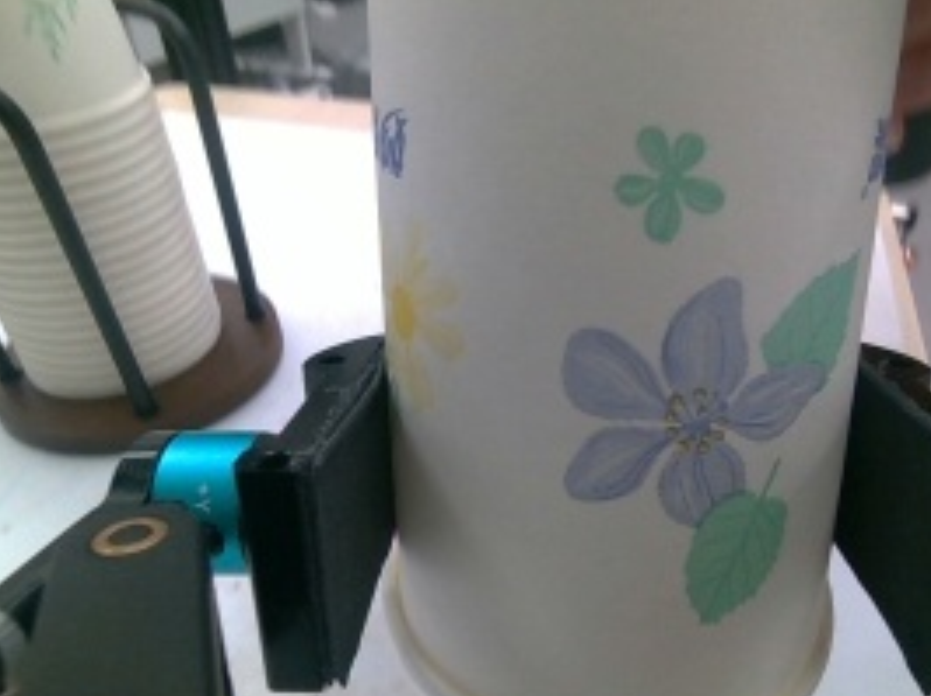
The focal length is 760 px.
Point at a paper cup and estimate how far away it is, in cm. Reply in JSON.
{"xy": [635, 110], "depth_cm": 6.6}
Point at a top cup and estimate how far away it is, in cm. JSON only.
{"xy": [15, 26], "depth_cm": 20.6}
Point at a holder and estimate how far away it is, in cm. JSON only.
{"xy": [57, 424], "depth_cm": 26.5}
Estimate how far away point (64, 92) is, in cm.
22.0
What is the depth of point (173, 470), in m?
0.083
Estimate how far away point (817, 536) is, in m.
0.093
